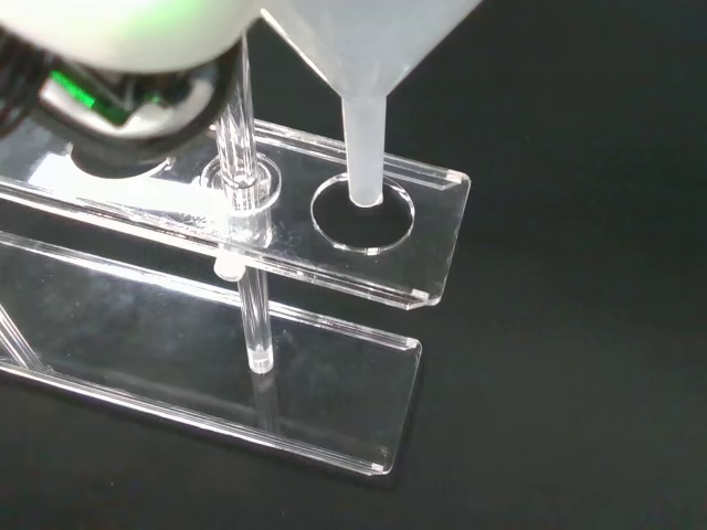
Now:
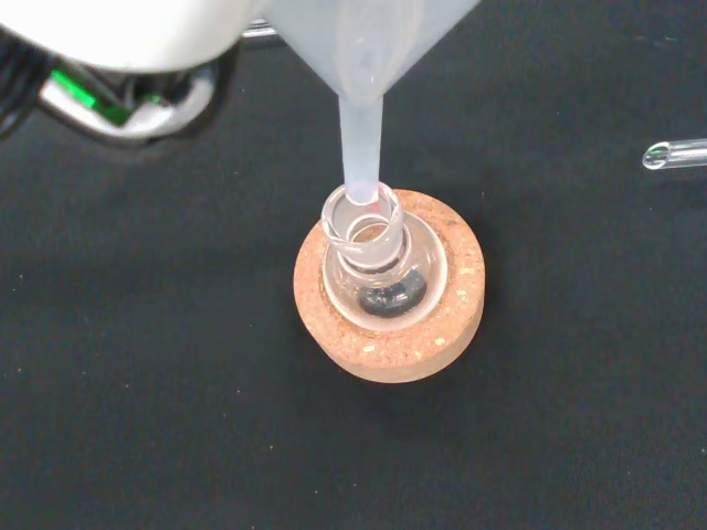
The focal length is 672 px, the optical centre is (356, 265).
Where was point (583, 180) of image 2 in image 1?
out of view
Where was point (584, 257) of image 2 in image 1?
out of view
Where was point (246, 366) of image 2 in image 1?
out of view
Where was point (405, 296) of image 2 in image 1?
out of view
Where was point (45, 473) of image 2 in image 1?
out of view
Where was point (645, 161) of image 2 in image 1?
out of view
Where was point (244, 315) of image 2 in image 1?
out of view
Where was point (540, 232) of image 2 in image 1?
out of view
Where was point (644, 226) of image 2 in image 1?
out of view
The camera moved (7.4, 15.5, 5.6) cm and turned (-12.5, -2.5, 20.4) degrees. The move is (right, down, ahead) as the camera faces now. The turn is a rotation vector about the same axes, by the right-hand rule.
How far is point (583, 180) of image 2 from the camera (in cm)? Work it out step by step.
Match in image 1: out of view, so can't triangulate
Estimated depth: about 30.6 cm
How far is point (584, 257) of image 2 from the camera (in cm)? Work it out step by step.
Match in image 1: out of view, so can't triangulate
Estimated depth: about 29.2 cm
